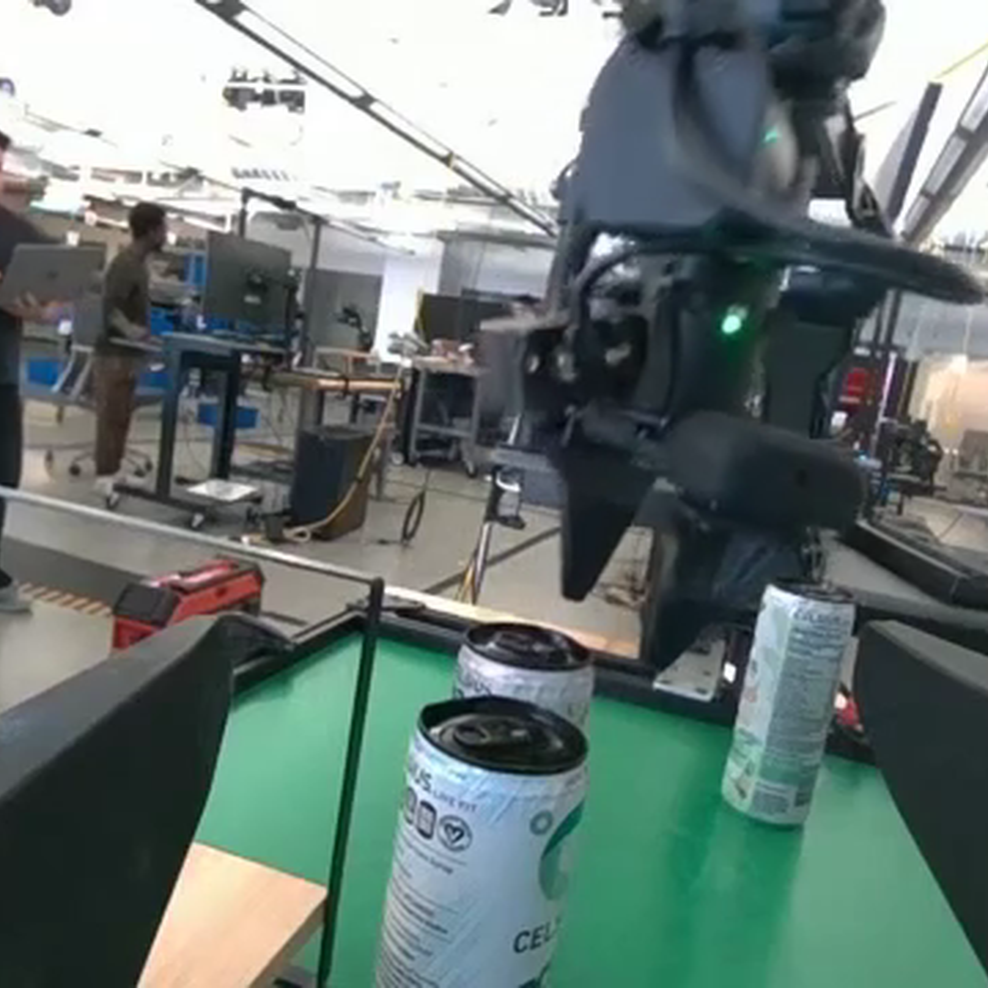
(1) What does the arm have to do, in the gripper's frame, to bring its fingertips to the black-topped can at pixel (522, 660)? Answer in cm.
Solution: right by 1.2, down by 12.6 and forward by 21.8
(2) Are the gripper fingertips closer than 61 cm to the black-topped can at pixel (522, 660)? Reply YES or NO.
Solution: YES.
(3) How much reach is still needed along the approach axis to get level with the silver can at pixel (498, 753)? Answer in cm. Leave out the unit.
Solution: 12.7
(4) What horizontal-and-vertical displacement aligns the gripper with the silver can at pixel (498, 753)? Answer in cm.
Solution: left by 0.1 and down by 10.5
